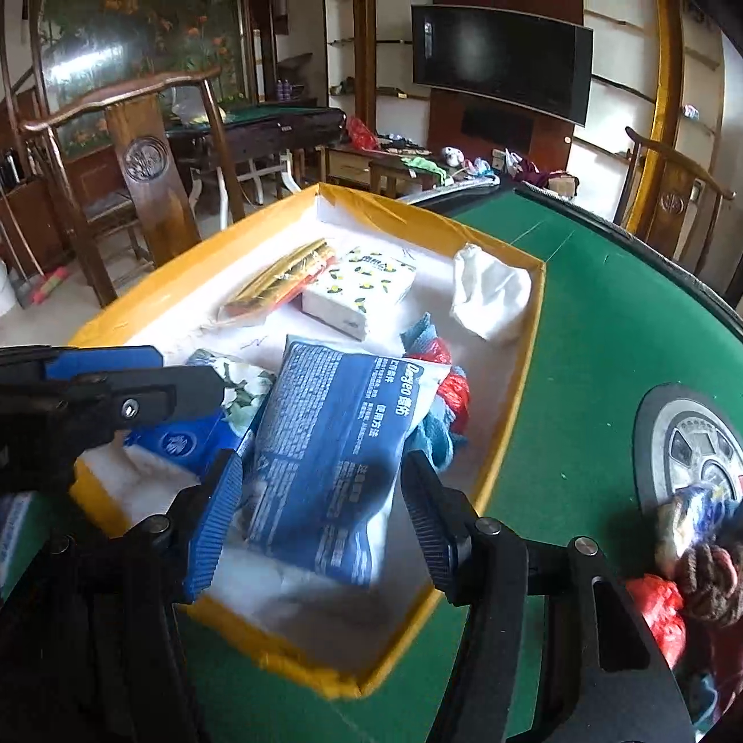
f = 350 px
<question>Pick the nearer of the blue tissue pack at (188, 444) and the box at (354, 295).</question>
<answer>Going with the blue tissue pack.</answer>
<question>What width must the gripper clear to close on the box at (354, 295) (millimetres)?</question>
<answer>54 mm wide.</answer>
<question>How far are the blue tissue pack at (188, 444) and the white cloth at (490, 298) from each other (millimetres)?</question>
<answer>~202 mm</answer>
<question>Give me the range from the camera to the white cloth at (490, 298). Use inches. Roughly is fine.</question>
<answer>8 in.</answer>
